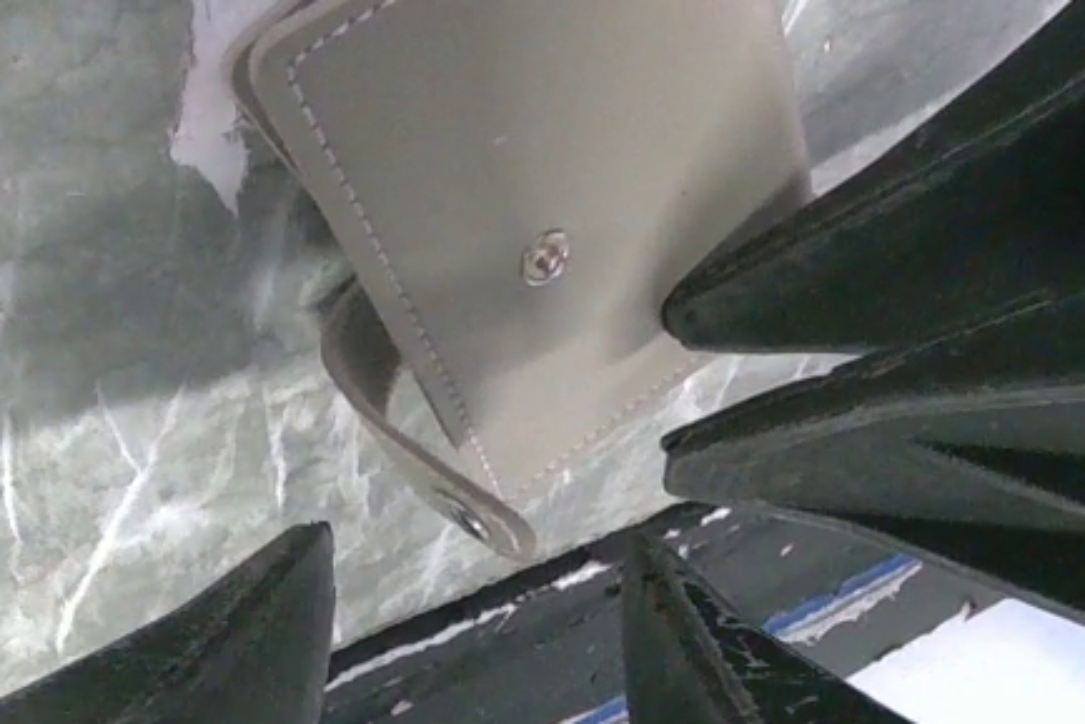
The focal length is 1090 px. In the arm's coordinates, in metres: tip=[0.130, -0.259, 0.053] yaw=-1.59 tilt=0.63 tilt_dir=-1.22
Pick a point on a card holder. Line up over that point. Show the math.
Card holder: at (517, 78)
Spot straight below the gripper: (400, 465)
Offset right in the image ≈ 0.022 m
Offset up in the image ≈ 0.054 m
Image right, in the arm's axes = (cos(yaw), sin(yaw)) = (cos(-1.59), sin(-1.59)) = (-0.019, -1.000)
Image up, in the arm's axes = (-sin(yaw), cos(yaw)) = (1.000, -0.019)
Move = offset right × image right + offset up × image up = 0.022 × (-0.019, -1.000) + 0.054 × (1.000, -0.019) = (0.054, -0.023) m
Target = tip + move = (0.130, -0.259) + (0.054, -0.023) = (0.184, -0.282) m
Length of the move = √(0.054² + (-0.023)²) = 0.059 m
Lined up already (within 0.02 m)? 0.059 ≥ 0.02, so no
